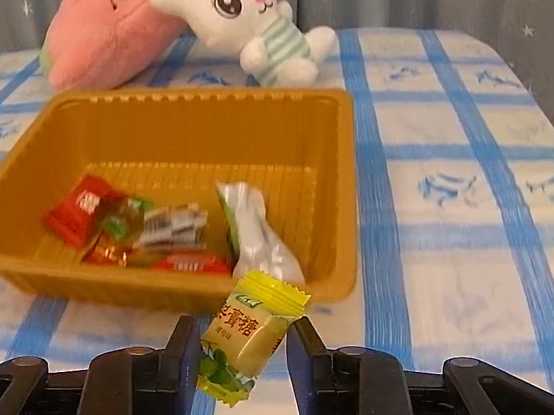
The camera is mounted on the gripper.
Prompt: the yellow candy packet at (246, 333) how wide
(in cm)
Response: Around 1.9 centimeters

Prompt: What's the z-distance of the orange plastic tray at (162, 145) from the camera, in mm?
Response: Around 448 millimeters

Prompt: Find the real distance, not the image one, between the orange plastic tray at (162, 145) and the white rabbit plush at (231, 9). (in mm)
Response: Around 156 millimeters

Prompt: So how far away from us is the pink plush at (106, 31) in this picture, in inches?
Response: Around 20.4 inches

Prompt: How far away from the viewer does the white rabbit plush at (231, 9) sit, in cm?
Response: Around 48.0 centimeters

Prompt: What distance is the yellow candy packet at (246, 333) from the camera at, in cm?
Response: Around 13.8 centimeters

